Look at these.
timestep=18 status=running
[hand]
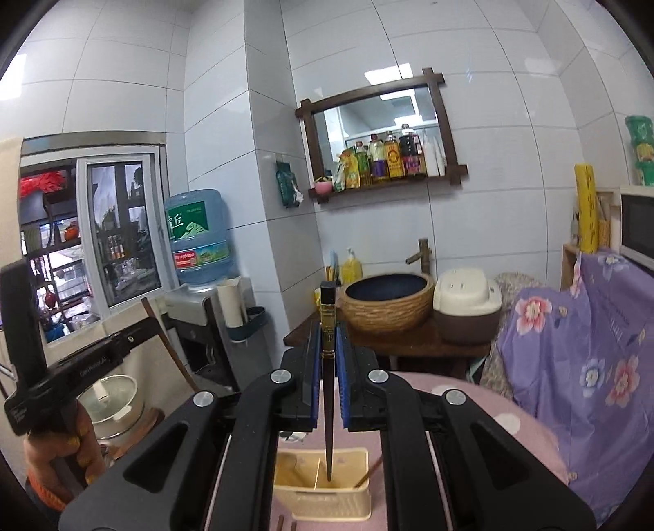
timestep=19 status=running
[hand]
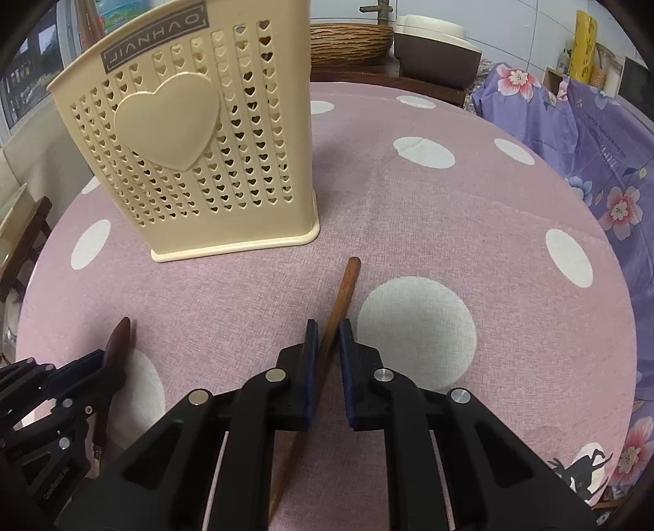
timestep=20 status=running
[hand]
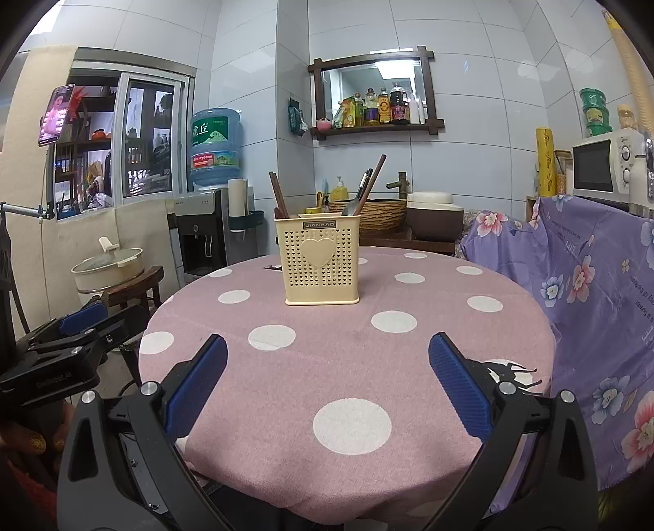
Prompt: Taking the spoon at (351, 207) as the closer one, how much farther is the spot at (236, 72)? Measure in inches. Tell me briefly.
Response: Just about 24.1 in.

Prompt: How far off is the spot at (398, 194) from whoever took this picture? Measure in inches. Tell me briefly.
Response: About 52.7 in from the camera.

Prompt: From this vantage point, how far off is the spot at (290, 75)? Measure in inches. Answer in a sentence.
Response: It's 43.4 in away.

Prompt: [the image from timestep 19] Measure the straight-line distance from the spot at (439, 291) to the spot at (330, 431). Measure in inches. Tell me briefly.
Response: Approximately 4.0 in.

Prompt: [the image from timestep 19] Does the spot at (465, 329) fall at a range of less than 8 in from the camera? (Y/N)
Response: Y

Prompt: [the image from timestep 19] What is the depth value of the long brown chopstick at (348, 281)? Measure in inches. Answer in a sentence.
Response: It's roughly 5.7 in from the lens.

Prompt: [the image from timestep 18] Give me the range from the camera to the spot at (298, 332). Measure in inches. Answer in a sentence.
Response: Its depth is about 40.9 in.

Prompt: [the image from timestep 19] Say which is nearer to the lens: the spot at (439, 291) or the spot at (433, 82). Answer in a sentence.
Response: The spot at (439, 291) is closer to the camera.

